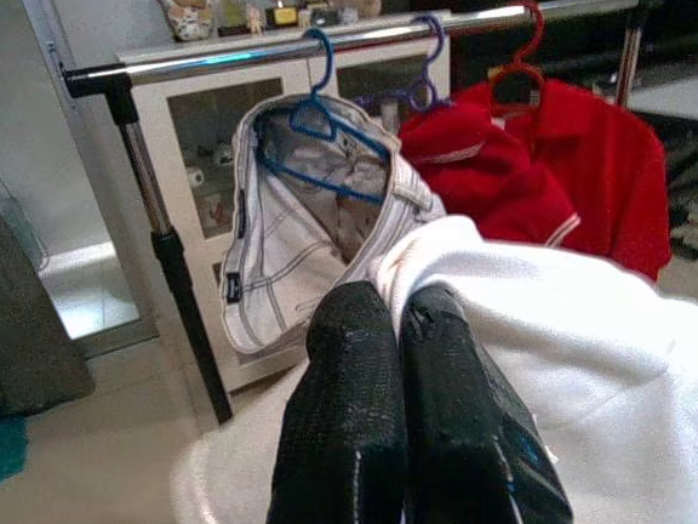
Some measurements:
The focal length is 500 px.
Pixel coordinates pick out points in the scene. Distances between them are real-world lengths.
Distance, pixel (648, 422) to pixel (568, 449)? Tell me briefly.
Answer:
Between pixel (648, 422) and pixel (568, 449), the distance is 0.020 meters.
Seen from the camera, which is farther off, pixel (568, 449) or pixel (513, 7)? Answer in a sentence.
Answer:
From the camera's viewpoint, the farther of pixel (568, 449) and pixel (513, 7) is pixel (513, 7).
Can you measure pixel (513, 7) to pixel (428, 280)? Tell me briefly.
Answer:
The 3D distance between pixel (513, 7) and pixel (428, 280) comes to 0.677 meters.
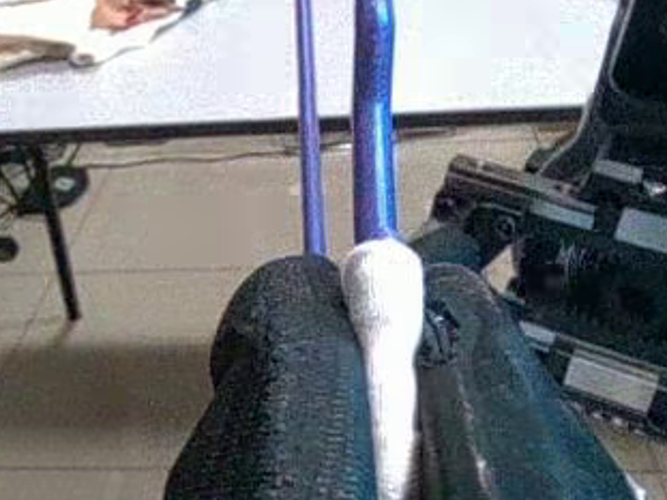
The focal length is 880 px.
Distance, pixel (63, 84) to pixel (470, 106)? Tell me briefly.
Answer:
Between pixel (63, 84) and pixel (470, 106), the distance is 0.425 meters.
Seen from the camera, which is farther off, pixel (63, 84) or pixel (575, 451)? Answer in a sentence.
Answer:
From the camera's viewpoint, the farther of pixel (63, 84) and pixel (575, 451) is pixel (63, 84).
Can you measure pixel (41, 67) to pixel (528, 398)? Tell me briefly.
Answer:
The 3D distance between pixel (41, 67) and pixel (528, 398) comes to 0.956 meters.
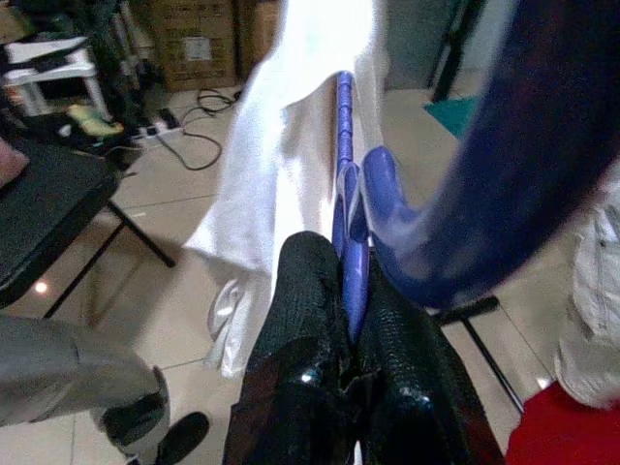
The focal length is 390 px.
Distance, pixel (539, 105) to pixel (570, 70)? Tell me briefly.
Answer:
Between pixel (539, 105) and pixel (570, 70), the distance is 0.005 meters.
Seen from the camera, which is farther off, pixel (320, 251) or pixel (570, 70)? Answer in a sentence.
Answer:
From the camera's viewpoint, the farther of pixel (320, 251) and pixel (570, 70) is pixel (320, 251).
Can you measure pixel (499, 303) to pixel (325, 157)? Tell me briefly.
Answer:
The 3D distance between pixel (499, 303) and pixel (325, 157) comes to 1.111 meters.
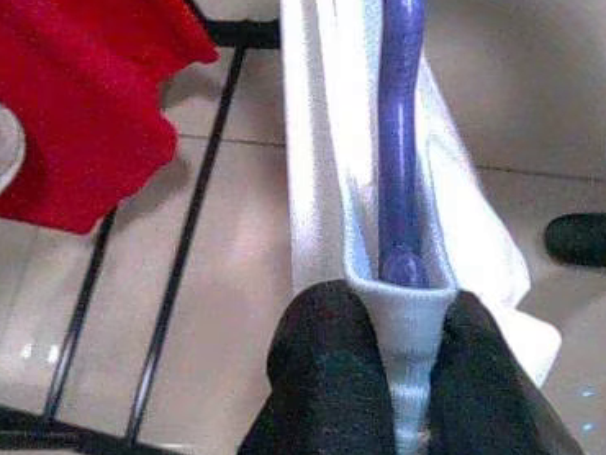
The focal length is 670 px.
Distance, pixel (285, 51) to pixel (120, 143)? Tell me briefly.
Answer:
Between pixel (285, 51) and pixel (120, 143), the distance is 0.697 meters.
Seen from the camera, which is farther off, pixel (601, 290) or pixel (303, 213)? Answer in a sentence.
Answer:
From the camera's viewpoint, the farther of pixel (601, 290) and pixel (303, 213) is pixel (601, 290).
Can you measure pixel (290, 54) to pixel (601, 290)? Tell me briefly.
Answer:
The 3D distance between pixel (290, 54) and pixel (601, 290) comes to 0.782 meters.
